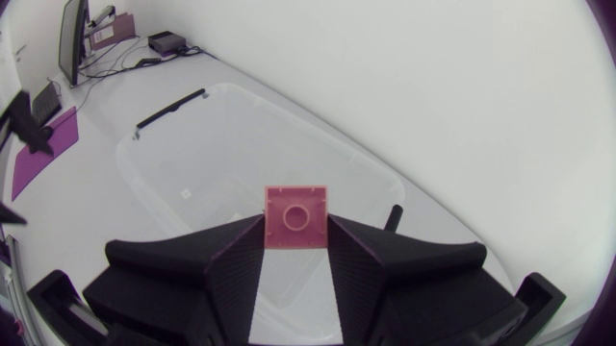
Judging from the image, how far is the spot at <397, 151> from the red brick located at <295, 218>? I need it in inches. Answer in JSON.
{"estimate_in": 17.5}
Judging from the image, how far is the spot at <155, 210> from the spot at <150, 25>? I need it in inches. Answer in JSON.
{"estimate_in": 61.9}
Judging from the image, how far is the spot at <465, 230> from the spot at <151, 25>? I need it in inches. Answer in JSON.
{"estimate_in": 73.4}
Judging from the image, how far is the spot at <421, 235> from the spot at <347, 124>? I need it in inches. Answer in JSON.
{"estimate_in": 12.4}
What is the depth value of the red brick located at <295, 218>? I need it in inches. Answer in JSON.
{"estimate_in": 3.9}
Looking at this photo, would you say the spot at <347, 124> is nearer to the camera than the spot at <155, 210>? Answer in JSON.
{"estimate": false}
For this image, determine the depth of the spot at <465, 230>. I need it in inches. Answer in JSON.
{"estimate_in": 15.8}
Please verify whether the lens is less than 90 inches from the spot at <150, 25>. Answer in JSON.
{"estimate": true}
